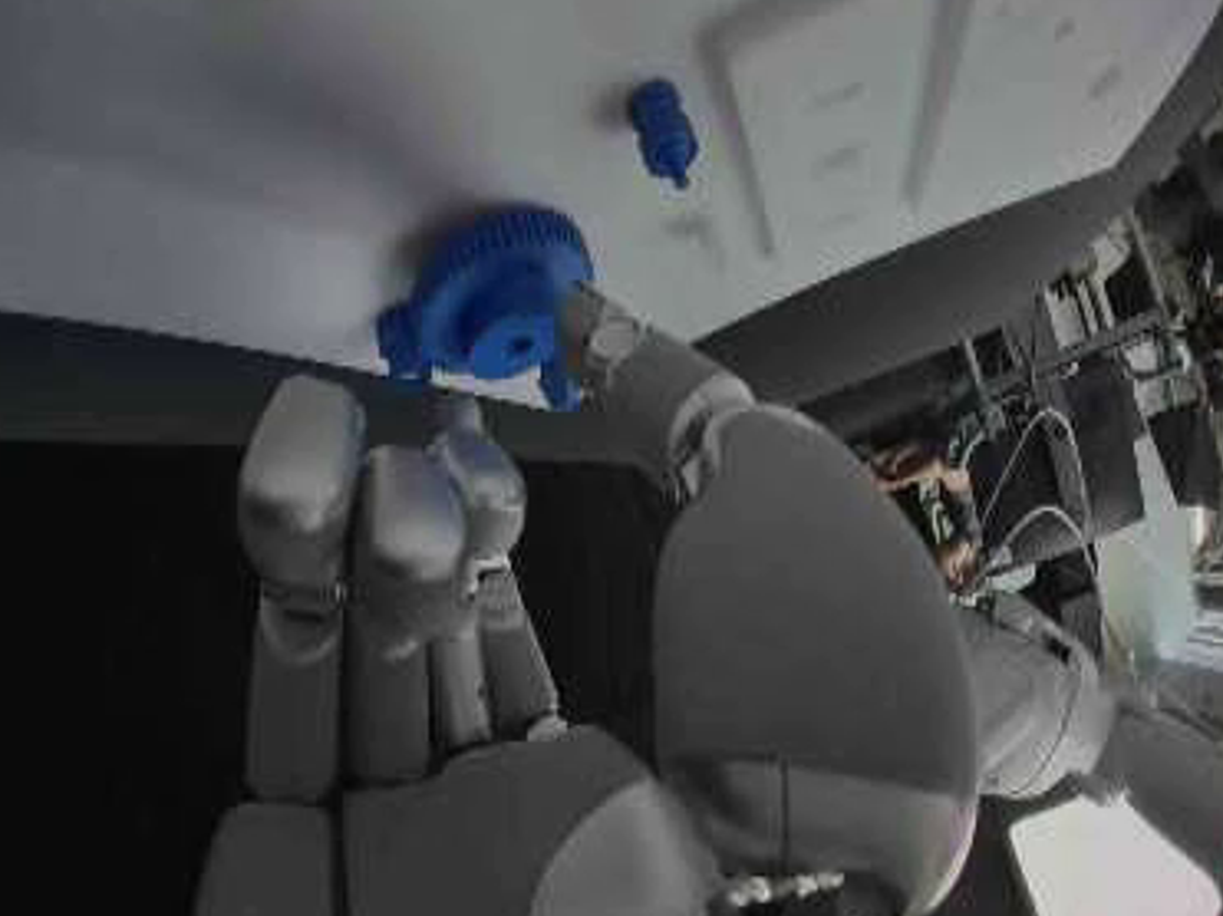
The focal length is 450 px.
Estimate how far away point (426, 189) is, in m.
0.103
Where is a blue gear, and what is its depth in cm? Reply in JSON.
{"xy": [486, 298], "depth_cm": 12.4}
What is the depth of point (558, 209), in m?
0.124
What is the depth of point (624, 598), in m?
1.154
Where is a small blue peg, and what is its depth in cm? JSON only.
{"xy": [660, 126], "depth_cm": 8.7}
